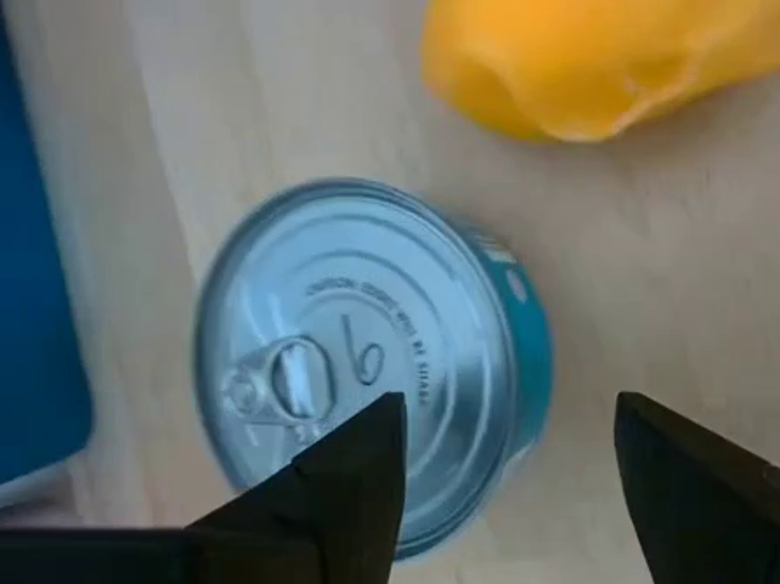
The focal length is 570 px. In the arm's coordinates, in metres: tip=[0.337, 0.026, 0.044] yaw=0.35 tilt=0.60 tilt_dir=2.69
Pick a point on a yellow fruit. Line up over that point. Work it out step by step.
Yellow fruit: at (557, 68)
Going straight down, the gripper lands at: (511, 415)
Error right in the image: about 0.014 m
Error up in the image: about 0.062 m
Image right, in the arm's axes = (cos(yaw), sin(yaw)) = (cos(0.35), sin(0.35)) = (0.939, 0.343)
Image up, in the arm's axes = (-sin(yaw), cos(yaw)) = (-0.343, 0.939)
Move = error right * image right + error up * image up = 0.014 * (0.939, 0.343) + 0.062 * (-0.343, 0.939) = (-0.008, 0.063) m
Goal = tip + move = (0.337, 0.026) + (-0.008, 0.063) = (0.329, 0.089) m
Distance to move = sqrt((-0.008)^2 + 0.063^2) = 0.064 m
Lined up already (within 0.02 m)? 0.064 >= 0.02, so no
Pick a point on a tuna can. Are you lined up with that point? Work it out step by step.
Tuna can: at (367, 302)
Going straight down, the gripper lands at: (511, 415)
Error right in the image: about -0.031 m
Error up in the image: about 0.023 m
Image right, in the arm's axes = (cos(yaw), sin(yaw)) = (cos(0.35), sin(0.35)) = (0.939, 0.343)
Image up, in the arm's axes = (-sin(yaw), cos(yaw)) = (-0.343, 0.939)
Move = error right * image right + error up * image up = -0.031 * (0.939, 0.343) + 0.023 * (-0.343, 0.939) = (-0.037, 0.011) m
Goal = tip + move = (0.337, 0.026) + (-0.037, 0.011) = (0.300, 0.037) m
Distance to move = sqrt((-0.037)^2 + 0.011^2) = 0.039 m
Lined up (within 0.02 m)? 0.039 >= 0.02, so no
